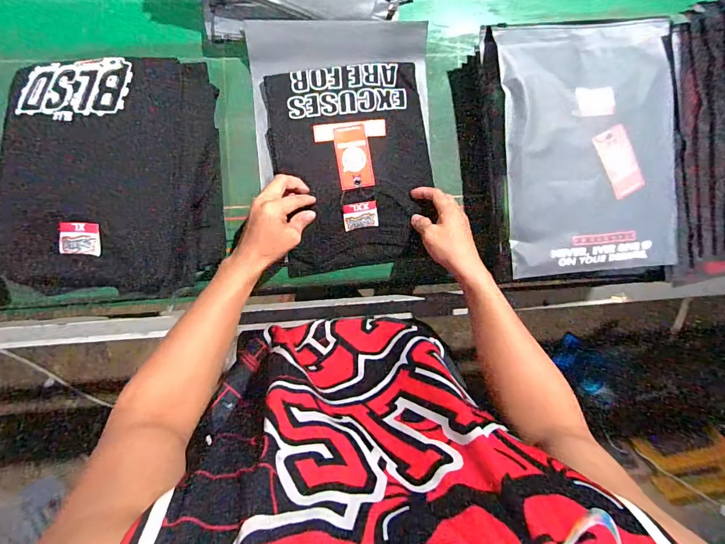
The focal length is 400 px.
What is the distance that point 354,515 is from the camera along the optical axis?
0.776ft

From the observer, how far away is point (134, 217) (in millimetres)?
542

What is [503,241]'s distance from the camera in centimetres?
56.0

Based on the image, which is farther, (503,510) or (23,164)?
(23,164)

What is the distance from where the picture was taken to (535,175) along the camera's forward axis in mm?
526

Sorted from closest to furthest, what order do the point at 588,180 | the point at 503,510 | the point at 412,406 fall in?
the point at 503,510, the point at 412,406, the point at 588,180

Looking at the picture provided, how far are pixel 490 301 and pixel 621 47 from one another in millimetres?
394

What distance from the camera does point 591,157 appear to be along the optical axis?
532 millimetres

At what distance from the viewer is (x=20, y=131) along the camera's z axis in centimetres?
50.8

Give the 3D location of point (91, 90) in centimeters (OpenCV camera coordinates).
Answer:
(-33.5, -22.5, 49.5)

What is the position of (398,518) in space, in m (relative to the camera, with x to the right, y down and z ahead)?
(0.022, 0.147, 0.239)

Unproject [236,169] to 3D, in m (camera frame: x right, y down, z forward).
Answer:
(-0.187, -0.153, 0.593)

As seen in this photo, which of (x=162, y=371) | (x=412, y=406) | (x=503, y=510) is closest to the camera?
(x=503, y=510)

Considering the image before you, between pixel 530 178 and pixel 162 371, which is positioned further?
pixel 530 178

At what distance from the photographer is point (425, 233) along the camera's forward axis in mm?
539

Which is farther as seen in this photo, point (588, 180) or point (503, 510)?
point (588, 180)

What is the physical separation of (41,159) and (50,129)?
3.9cm

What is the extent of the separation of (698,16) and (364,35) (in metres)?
0.434

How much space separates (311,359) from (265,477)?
0.244 meters

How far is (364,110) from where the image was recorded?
0.584m

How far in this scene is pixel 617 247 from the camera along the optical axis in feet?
1.783

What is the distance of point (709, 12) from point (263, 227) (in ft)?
2.061

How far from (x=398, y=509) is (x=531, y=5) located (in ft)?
2.315
